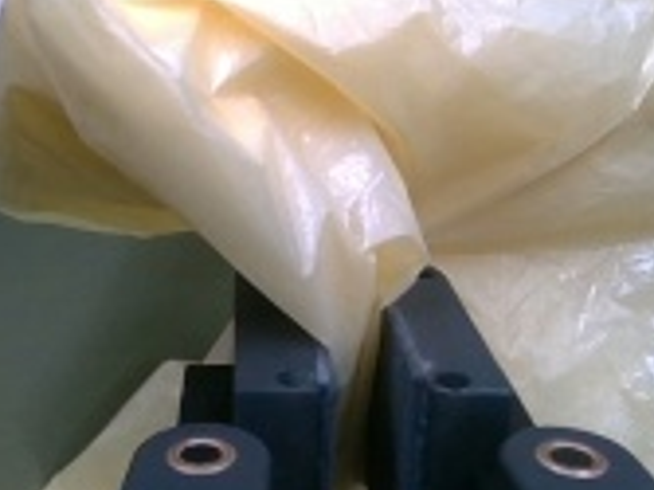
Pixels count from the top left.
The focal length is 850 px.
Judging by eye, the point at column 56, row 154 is 11 cm from the camera.
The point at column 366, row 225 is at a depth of 9 cm.
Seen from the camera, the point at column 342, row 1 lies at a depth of 10 cm.
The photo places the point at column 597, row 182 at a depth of 12 cm.
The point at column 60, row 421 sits 22 cm from the camera.
